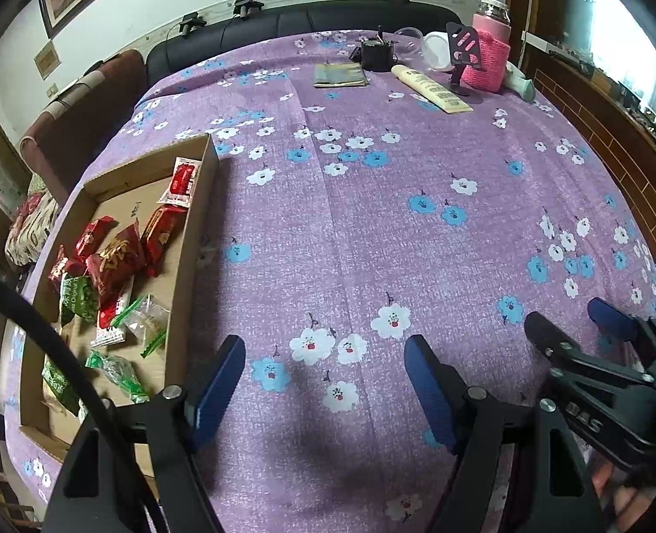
Operator: Say the depth of the shallow cardboard tray at <196, 228>.
Robot: 0.187 metres
Operator: Looking at this photo, would you say the cream tube at <435, 89> is nearer to the camera than pixel <511, 309>? Reply YES or NO.
Robot: NO
Operator: Given pixel <397, 127> and pixel <122, 376>, return the one farther from the camera.
Robot: pixel <397, 127>
Operator: Is pixel <421, 460> more remote from the camera than the booklet at <339, 74>? Reply YES or NO.
Robot: NO
Operator: Camera distance of pixel <109, 317>?
Robot: 0.145 metres
